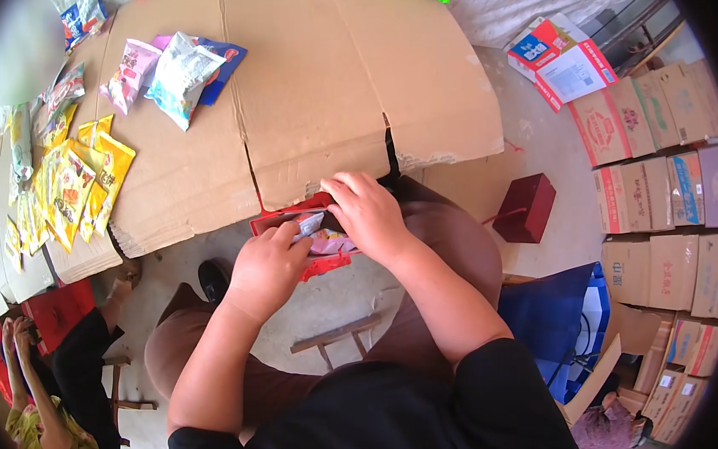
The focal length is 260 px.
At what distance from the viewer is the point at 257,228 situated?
43.3 centimetres

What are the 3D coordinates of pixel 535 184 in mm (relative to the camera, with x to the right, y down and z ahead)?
(705, -156, 857)

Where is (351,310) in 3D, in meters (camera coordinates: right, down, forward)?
(-0.022, 0.291, 0.850)

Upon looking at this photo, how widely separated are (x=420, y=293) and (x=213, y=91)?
1.414 feet

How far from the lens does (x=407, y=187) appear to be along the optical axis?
2.151 ft

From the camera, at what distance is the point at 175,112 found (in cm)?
28.6

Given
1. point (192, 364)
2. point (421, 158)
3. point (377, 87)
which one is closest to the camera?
point (192, 364)

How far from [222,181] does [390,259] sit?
269 millimetres

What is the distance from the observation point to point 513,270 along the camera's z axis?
1.05m

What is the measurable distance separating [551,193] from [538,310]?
0.63m

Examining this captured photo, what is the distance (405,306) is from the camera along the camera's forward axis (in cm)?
49.1

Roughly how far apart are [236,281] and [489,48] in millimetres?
1551

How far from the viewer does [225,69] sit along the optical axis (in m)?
0.32

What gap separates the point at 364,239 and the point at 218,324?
0.23m

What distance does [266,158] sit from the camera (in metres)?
0.36

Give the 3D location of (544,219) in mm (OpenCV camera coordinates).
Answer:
(717, -18, 818)

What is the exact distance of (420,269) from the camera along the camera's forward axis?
1.143ft

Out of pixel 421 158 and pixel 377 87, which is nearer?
pixel 377 87

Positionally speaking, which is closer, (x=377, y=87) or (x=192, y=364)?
(x=192, y=364)

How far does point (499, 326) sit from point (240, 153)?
467 mm

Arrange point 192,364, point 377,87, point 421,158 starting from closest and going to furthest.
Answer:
point 192,364
point 377,87
point 421,158

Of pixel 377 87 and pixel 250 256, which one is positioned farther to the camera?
pixel 377 87

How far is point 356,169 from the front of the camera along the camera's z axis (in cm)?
42.6
